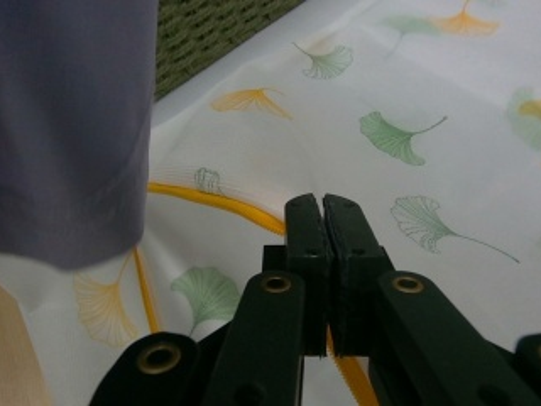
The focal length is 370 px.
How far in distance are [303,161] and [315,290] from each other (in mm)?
181

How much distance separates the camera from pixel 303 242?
0.083 m

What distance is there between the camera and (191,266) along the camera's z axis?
23.0cm

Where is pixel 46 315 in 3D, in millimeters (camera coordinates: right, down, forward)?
(-140, 71, 235)

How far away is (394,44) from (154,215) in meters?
0.231

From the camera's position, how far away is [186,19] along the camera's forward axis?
30.0 centimetres

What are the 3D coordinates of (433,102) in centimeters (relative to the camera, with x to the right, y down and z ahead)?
(11.6, -7.2, 25.5)

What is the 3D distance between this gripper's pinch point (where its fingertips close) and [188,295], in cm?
13.4

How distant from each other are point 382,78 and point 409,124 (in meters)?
0.051

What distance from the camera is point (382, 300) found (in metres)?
0.067

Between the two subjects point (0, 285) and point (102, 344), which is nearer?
point (102, 344)

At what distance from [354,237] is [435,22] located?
29.2cm

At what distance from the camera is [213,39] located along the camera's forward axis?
0.324 m

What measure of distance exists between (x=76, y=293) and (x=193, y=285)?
79mm

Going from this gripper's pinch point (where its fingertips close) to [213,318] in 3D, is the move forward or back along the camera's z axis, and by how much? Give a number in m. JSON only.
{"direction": "forward", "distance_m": 0.097}

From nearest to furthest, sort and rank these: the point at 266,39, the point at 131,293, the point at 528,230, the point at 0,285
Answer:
the point at 528,230 → the point at 131,293 → the point at 0,285 → the point at 266,39

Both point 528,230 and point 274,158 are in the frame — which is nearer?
point 528,230

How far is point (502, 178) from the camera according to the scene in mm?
214

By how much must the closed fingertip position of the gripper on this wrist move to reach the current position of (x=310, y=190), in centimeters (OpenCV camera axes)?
(1.2, -1.5, 12.8)

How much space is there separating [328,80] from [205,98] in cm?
10.4

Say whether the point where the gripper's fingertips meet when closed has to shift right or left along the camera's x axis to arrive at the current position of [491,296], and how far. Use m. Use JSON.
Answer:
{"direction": "right", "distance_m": 0.099}

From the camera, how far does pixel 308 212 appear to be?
9.7 centimetres

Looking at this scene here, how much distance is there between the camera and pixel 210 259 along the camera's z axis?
0.229 m

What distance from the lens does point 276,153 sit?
0.263 m

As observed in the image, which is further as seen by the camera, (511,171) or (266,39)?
(266,39)

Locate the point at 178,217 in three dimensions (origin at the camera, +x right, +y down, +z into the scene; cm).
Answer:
(-6.2, 1.0, 25.2)

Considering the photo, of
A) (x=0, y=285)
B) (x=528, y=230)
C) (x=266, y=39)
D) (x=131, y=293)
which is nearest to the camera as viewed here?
(x=528, y=230)
